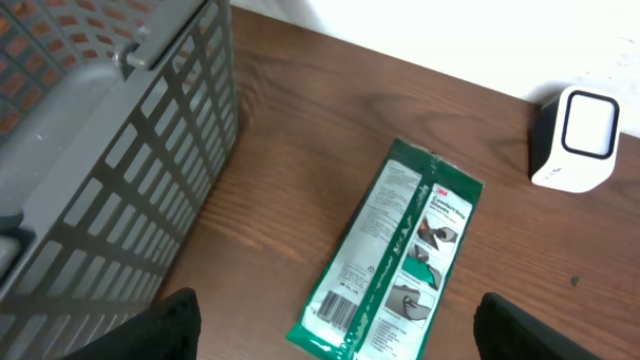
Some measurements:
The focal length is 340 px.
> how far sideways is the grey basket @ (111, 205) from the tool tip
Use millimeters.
For the grey basket @ (111, 205): 135 millimeters to the left.
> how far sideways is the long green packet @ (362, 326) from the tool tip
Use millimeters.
For the long green packet @ (362, 326): 24 millimeters to the right.
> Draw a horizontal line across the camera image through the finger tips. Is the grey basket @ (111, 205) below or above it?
In the camera image, the grey basket @ (111, 205) is above the finger tips.
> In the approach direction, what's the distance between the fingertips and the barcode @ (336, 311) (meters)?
Roughly 0.199 meters.
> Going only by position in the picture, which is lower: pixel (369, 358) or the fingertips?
In the picture, pixel (369, 358) appears lower than the fingertips.
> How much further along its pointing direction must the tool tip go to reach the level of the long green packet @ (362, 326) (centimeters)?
Still 19.0 centimeters.
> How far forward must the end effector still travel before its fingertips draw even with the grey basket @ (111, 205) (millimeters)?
Something like 106 millimeters.
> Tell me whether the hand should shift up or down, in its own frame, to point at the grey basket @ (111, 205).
For pointing at the grey basket @ (111, 205), the required vertical shift in gripper coordinates is down.
